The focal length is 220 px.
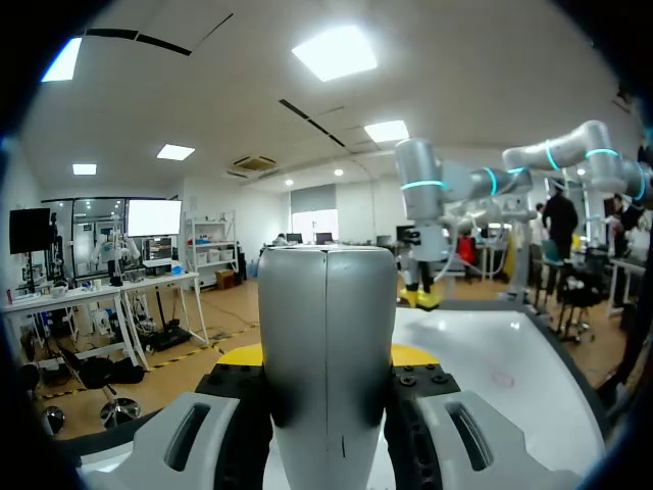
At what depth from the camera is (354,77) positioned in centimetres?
166.6

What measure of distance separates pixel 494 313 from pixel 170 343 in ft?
8.247

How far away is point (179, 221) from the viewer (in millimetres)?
1822

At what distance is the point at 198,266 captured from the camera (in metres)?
3.891

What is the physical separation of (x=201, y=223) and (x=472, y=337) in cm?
480.1

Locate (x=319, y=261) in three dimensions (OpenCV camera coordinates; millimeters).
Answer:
(-4, 3, 67)

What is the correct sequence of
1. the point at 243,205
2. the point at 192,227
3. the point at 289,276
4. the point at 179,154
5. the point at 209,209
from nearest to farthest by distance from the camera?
the point at 289,276 < the point at 179,154 < the point at 192,227 < the point at 209,209 < the point at 243,205

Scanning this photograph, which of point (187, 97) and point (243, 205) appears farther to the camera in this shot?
point (243, 205)

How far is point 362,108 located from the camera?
2310 millimetres

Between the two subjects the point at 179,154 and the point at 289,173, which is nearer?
the point at 179,154

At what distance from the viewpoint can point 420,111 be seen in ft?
7.409

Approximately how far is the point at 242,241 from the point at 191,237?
1.387 meters

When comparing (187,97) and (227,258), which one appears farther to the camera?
(227,258)

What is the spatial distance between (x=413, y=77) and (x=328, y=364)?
8.318 ft

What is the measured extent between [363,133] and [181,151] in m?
3.047

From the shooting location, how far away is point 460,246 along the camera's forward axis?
3.814m

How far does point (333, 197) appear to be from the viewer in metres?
5.311

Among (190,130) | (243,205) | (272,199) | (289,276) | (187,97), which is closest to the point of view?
(289,276)

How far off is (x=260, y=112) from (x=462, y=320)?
2887 mm

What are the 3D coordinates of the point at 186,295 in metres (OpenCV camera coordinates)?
(-2.828, 0.837, 3.468)

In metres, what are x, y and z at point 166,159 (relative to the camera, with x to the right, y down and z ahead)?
(-3.005, -1.696, 2.823)

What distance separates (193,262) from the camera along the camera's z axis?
12.851 ft

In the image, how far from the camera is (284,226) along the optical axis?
236.90 inches
